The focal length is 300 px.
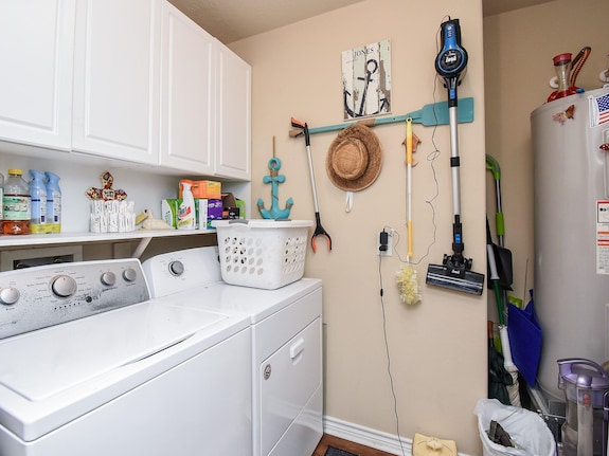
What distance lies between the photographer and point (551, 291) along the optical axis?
158 centimetres

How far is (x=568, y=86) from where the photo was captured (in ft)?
5.13

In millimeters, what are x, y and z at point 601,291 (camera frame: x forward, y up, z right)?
(1422, -295, 1375)

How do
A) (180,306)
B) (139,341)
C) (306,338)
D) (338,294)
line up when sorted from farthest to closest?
1. (338,294)
2. (306,338)
3. (180,306)
4. (139,341)

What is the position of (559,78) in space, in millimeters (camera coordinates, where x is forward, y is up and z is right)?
(1583, 776, 1322)

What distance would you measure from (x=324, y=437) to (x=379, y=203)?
4.77 feet

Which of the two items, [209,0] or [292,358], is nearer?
[292,358]

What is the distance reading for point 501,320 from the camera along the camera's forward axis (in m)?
1.79

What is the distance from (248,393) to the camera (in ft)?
3.55

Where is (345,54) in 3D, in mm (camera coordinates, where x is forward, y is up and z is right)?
(1793, 1043, 244)

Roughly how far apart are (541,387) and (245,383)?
1.61 m

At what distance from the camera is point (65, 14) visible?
1.00 meters

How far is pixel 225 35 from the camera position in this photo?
2.06 m

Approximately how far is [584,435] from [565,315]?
0.53 meters

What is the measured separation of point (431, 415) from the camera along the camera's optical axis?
1625mm

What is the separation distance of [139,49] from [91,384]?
4.25 feet

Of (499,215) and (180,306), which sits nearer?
(180,306)

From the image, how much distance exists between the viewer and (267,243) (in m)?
1.50

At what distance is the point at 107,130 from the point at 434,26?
1.68 metres

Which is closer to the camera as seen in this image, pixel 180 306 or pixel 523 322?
pixel 180 306

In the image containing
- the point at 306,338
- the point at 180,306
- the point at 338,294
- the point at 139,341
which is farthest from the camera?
the point at 338,294

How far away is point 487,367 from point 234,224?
4.87 feet

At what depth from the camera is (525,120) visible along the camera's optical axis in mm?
1869
